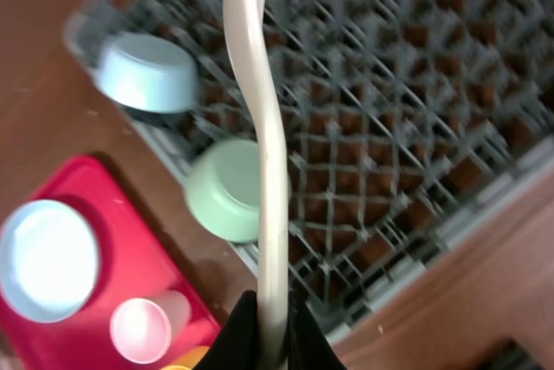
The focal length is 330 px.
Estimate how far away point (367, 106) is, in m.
0.418
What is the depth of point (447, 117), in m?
0.402
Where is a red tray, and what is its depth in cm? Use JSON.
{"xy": [66, 344], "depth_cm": 51.0}
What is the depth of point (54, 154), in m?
0.534
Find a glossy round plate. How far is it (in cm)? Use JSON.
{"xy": [45, 246], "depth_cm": 52.2}
